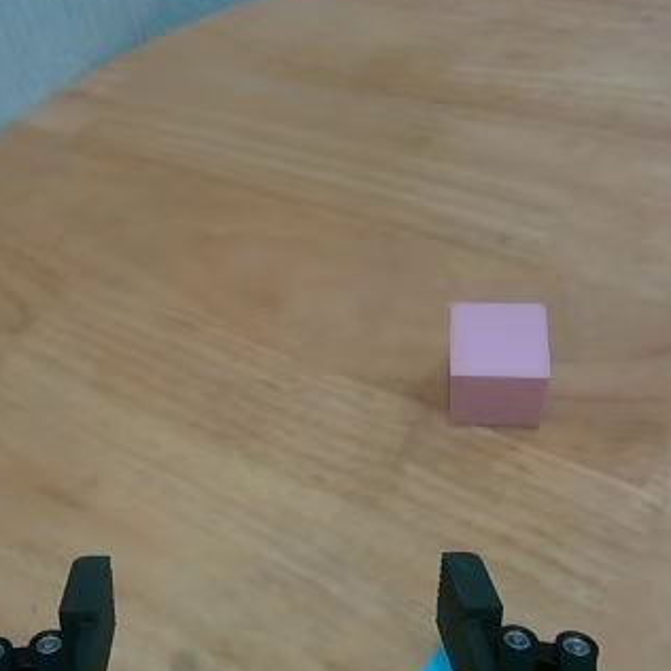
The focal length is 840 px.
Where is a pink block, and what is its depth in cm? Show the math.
Pixel: (500, 340)
Endpoints: (500, 304), (500, 425)
Apparent span = 425 - 304 = 121 px
Real span ≈ 4.1 cm
Distance = focal length · real span / apparent span = 840 · 4.1 / 121 = 28.5 cm
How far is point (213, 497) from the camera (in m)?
0.289
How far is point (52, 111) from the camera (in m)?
0.448
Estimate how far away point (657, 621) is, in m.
0.237
